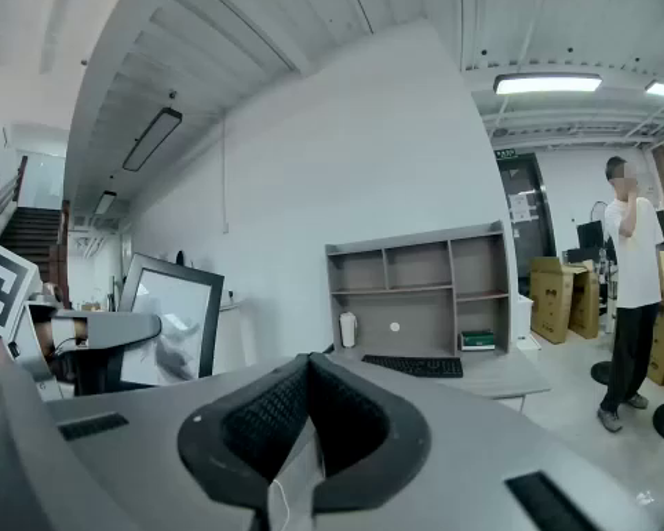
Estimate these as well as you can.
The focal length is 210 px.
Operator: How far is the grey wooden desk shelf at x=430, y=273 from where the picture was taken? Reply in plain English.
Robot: Measured from the camera, the grey wooden desk shelf at x=430, y=273 is 1.05 m away.
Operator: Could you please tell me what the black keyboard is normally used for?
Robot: It is normally used for typing text and commands into a computer.
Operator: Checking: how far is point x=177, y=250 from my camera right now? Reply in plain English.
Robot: The distance between the lens and point x=177, y=250 is 2.00 m.
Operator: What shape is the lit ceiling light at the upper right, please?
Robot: A long, thin rectangle.
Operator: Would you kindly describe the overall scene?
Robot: This is a wide-angle view of an indoor workspace with pale walls and a white ceiling. A grey desk with a shelf unit stands against the wall, and a dark-framed panel leans to its left with a staircase beyond. On the right, someone in a white top and dark trousers stands near some cardboard boxes.
